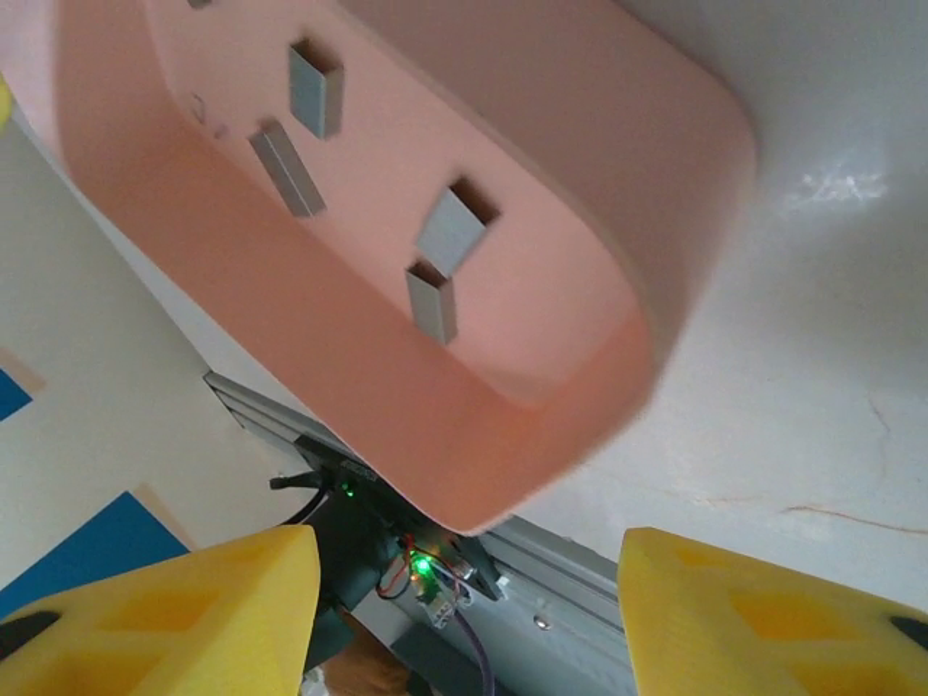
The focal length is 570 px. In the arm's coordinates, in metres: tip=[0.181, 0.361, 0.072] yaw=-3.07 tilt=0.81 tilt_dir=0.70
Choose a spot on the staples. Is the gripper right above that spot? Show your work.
Staples: pixel (454, 231)
Spot straight below the gripper: (640, 350)
Offset right in the picture ~ -0.053 m
Offset up in the picture ~ 0.003 m
Picture right, in the arm's axes = (cos(yaw), sin(yaw)) = (cos(-3.07), sin(-3.07)) = (-0.997, -0.072)
Picture up, in the arm's axes = (-sin(yaw), cos(yaw)) = (0.072, -0.997)
Move = offset right * picture right + offset up * picture up = -0.053 * (-0.997, -0.072) + 0.003 * (0.072, -0.997) = (0.053, 0.001) m
Goal = tip + move = (0.181, 0.361) + (0.053, 0.001) = (0.234, 0.362) m
Length of the move = sqrt(0.053**2 + 0.001**2) = 0.053 m
Lined up (within 0.02 m)? 0.053 >= 0.02, so no
